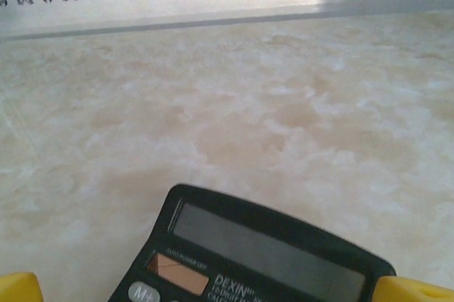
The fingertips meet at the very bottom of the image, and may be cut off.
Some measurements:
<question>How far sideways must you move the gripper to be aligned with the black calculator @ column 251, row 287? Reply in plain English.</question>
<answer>Approximately 22 mm to the right.</answer>
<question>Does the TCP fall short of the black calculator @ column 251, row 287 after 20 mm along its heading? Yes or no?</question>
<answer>yes</answer>
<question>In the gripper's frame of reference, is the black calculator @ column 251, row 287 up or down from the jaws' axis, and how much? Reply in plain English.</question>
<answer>Shift 48 mm down.</answer>
